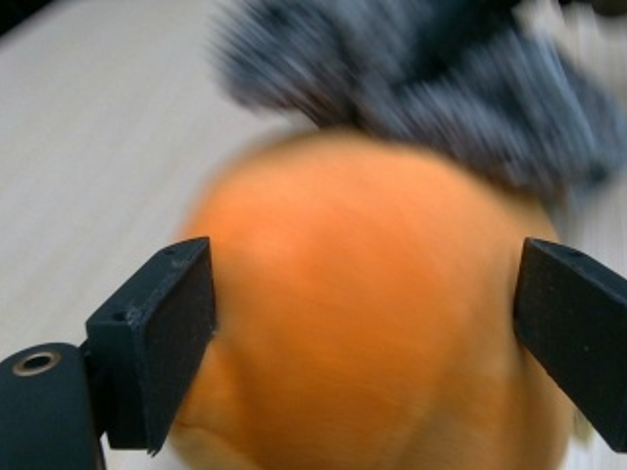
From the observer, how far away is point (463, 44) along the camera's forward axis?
116mm

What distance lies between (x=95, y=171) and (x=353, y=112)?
24.2cm

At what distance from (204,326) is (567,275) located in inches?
2.66

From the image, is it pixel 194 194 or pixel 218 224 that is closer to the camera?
pixel 218 224

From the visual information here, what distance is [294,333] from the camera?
0.268ft

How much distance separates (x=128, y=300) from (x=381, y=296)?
44 millimetres

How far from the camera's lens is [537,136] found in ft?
0.356

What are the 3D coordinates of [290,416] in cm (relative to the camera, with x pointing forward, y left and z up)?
(8.0, 0.4, -3.4)

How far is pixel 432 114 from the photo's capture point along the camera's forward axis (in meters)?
0.105

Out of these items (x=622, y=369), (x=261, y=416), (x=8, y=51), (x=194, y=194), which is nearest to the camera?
(x=622, y=369)

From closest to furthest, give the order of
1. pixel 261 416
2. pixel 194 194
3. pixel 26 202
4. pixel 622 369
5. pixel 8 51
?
pixel 622 369 < pixel 261 416 < pixel 194 194 < pixel 26 202 < pixel 8 51

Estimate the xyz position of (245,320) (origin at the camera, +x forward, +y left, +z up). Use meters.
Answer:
(0.085, 0.013, -0.017)

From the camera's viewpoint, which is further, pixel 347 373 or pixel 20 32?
pixel 20 32

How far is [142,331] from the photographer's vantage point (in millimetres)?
61

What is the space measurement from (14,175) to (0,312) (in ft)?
0.400

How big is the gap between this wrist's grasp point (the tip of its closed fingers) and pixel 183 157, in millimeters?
207

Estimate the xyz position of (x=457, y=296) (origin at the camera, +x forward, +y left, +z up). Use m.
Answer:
(0.081, -0.028, -0.012)

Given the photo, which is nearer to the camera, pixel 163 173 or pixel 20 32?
pixel 163 173

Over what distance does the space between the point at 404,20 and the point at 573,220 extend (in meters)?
0.148

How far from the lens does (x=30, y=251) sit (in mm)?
253

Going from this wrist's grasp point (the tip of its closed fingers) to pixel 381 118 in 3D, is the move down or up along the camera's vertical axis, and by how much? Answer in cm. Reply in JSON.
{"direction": "up", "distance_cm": 3.8}

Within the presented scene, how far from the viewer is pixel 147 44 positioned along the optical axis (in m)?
0.405

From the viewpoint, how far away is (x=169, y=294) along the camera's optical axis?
0.229 feet

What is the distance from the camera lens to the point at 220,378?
8.5 cm

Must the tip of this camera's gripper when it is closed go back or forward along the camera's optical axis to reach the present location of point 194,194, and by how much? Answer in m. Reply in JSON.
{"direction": "forward", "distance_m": 0.146}

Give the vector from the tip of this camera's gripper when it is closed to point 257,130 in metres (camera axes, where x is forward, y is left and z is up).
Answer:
(0.177, 0.051, 0.079)

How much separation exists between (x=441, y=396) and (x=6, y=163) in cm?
35.2
